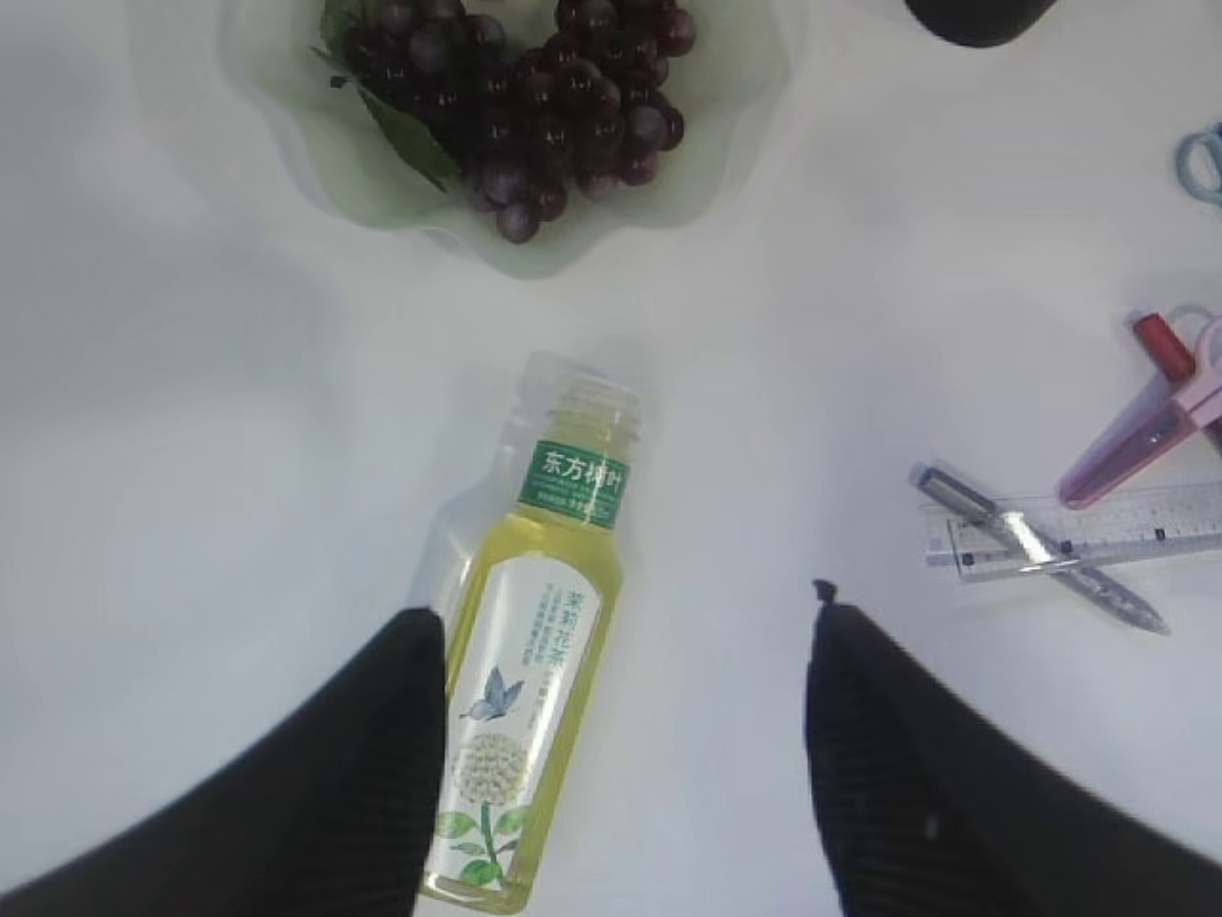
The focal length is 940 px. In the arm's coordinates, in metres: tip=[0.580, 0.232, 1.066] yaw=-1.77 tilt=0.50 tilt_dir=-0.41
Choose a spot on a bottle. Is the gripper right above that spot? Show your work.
Bottle: at (541, 597)
Going straight down, the gripper lands at: (549, 583)
Error right in the picture: about -0.003 m
Error up in the picture: about -0.005 m
Picture right, in the arm's axes = (cos(yaw), sin(yaw)) = (cos(-1.77), sin(-1.77)) = (-0.198, -0.980)
Picture up, in the arm's axes = (-sin(yaw), cos(yaw)) = (0.980, -0.198)
Move = error right * picture right + error up * picture up = -0.003 * (-0.198, -0.980) + (-0.005) * (0.980, -0.198) = (-0.004, 0.004) m
Target = tip + move = (0.580, 0.232) + (-0.004, 0.004) = (0.576, 0.236) m
Length of the move = sqrt((-0.004)^2 + 0.004^2) = 0.006 m
Lined up (within 0.02 m)? 0.006 < 0.02, so yes
